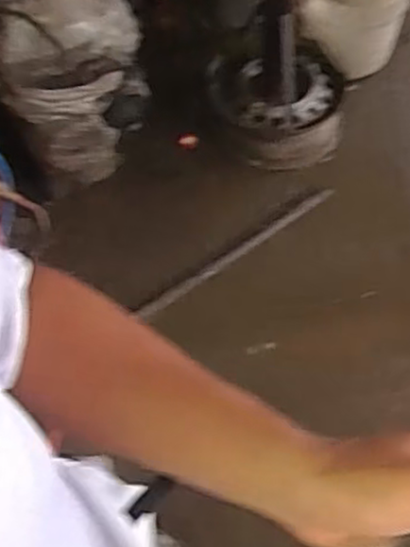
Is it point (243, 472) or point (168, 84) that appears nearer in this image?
point (243, 472)

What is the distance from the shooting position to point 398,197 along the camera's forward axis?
189.8cm

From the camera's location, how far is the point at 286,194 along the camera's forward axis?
72.62 inches

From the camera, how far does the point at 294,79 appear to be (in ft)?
6.267

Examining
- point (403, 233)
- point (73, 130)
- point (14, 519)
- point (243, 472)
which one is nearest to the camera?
point (14, 519)

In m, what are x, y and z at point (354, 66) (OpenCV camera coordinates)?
(0.449, -0.619, 2.041)

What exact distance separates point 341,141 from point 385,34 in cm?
32.3

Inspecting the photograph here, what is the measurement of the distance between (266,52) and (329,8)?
0.210 m

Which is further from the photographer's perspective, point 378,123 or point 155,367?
point 378,123

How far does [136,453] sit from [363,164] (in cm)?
163.8

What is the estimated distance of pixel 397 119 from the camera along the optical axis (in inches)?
78.25

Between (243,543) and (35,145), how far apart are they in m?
1.021

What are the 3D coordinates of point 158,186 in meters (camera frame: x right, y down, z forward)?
(-0.125, -0.234, 1.848)

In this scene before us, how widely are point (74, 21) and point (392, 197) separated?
972mm

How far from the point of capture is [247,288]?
1.902 meters

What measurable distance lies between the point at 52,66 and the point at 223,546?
1.083 m

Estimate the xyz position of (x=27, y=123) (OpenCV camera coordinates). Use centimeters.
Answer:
(-41.9, -35.5, 161.6)

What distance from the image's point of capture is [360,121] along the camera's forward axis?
6.517 ft

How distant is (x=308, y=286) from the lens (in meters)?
1.874

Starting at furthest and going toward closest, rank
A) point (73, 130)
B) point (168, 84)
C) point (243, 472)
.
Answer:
point (168, 84), point (73, 130), point (243, 472)

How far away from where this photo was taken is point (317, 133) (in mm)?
1888

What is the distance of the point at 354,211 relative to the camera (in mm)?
1909

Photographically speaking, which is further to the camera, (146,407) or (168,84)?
(168,84)
